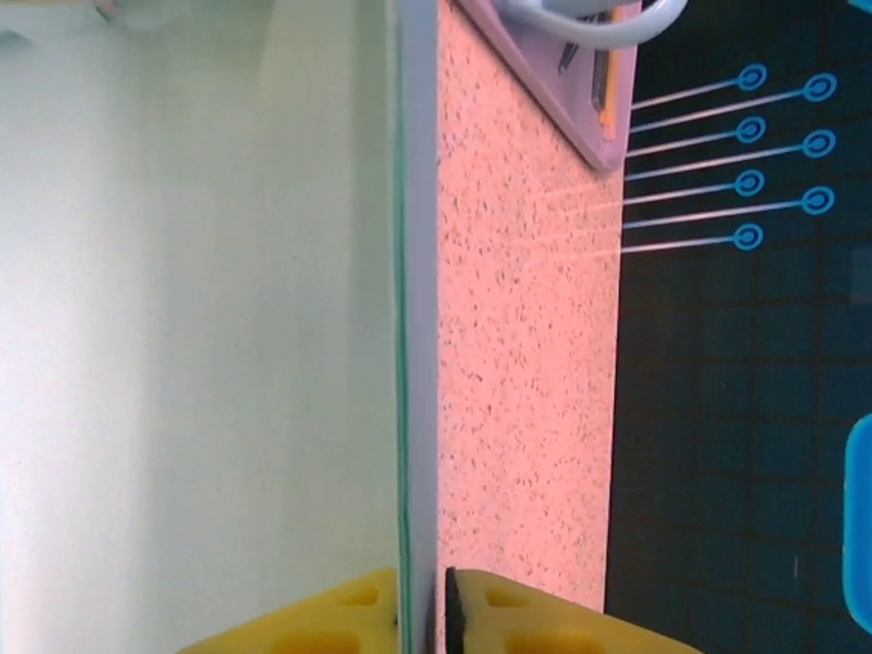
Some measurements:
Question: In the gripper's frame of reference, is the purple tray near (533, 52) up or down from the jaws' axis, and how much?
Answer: 8.6 centimetres up

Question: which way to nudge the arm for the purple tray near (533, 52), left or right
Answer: right

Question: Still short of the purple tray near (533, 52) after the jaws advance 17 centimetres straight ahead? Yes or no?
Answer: yes

